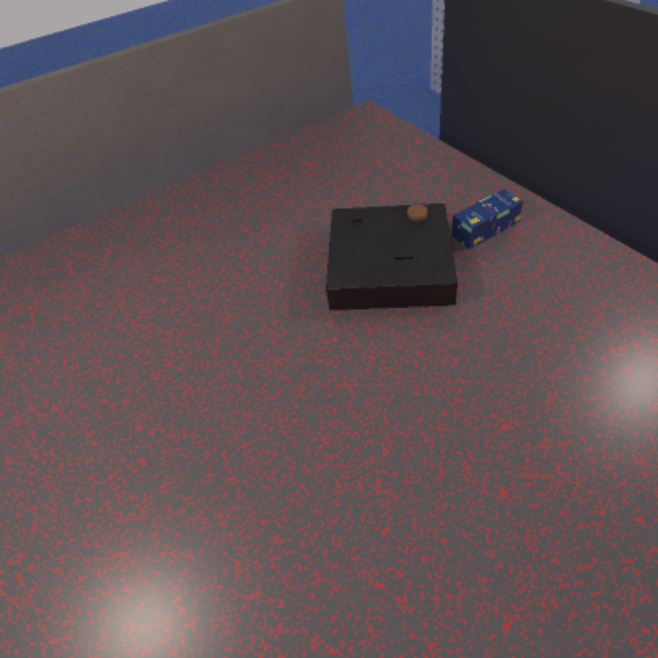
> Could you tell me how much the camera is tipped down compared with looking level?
about 50 deg
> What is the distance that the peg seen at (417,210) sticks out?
about 0.7 cm
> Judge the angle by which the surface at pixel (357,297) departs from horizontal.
about 90 deg
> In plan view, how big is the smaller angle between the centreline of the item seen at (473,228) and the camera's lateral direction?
about 31 deg
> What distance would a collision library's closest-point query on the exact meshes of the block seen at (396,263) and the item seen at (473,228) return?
about 0.9 cm
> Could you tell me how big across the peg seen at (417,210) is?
about 2.9 cm
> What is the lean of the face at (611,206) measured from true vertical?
about 0 deg
